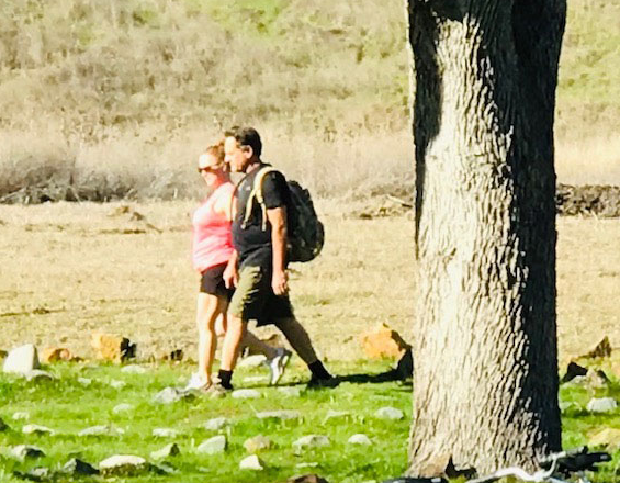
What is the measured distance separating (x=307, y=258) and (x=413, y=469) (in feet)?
15.8

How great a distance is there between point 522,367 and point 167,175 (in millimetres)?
53826

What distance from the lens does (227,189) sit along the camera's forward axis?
2019cm

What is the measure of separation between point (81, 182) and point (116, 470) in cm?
5135

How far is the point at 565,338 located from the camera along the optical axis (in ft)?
93.3

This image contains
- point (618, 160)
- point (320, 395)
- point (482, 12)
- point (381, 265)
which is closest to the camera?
point (482, 12)

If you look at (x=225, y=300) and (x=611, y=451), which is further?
(x=225, y=300)

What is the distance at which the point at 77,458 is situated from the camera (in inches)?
667

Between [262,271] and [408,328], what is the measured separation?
10629 mm

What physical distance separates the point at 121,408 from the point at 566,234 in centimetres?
3085

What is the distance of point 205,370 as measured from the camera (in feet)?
66.7

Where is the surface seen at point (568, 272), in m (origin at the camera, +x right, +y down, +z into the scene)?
(4.44, 0.54, 39.56)

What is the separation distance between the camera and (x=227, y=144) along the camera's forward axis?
19691mm

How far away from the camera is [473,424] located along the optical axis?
627 inches

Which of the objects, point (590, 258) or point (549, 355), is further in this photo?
point (590, 258)

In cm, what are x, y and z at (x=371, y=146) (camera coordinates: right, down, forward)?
(194, -300, 7236)

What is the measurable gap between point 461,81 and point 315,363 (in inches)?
211

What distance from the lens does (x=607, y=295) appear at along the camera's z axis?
34966 mm

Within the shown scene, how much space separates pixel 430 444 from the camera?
633 inches

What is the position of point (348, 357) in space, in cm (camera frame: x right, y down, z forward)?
(41, 125, 2466)

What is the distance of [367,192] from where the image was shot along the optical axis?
209ft

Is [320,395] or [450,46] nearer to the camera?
[450,46]

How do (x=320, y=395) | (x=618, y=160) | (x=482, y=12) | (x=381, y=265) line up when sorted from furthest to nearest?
(x=618, y=160) → (x=381, y=265) → (x=320, y=395) → (x=482, y=12)
